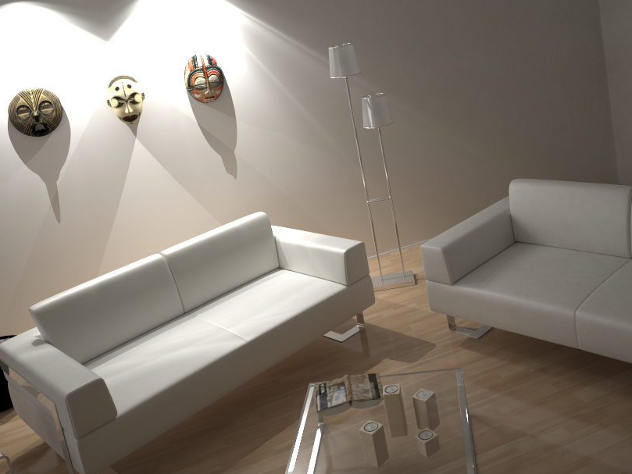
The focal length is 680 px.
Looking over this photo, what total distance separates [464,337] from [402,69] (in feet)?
6.88

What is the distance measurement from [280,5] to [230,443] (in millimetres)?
2824

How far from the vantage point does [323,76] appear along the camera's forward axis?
15.9 ft

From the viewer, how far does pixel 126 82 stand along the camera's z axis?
14.4ft

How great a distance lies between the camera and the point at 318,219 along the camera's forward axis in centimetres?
511

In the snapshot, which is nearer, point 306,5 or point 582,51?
point 306,5

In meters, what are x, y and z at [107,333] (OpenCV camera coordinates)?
(-1.07, 0.48, 3.69)

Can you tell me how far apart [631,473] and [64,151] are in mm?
3628

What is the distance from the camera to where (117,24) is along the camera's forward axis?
14.3ft

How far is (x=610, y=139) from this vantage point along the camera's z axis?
5.68 m

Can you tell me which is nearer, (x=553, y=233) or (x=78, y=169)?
(x=553, y=233)

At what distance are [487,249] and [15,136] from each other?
2999 millimetres

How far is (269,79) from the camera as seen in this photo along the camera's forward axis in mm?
4729

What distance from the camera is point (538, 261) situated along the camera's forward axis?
12.1ft

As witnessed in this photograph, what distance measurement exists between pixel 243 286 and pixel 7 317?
166 centimetres

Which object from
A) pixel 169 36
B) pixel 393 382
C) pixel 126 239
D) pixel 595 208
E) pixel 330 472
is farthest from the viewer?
pixel 126 239

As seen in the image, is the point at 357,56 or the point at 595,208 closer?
the point at 595,208

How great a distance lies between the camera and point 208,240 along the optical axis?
409 centimetres

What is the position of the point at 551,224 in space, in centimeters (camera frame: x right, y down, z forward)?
(131, -7, 380)

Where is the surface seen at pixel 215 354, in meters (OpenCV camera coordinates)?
(-0.48, 0.56, 3.46)

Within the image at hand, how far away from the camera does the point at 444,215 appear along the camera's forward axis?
17.7 feet

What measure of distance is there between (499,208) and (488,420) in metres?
1.33

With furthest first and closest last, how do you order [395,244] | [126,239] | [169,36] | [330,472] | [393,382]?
[395,244], [126,239], [169,36], [393,382], [330,472]
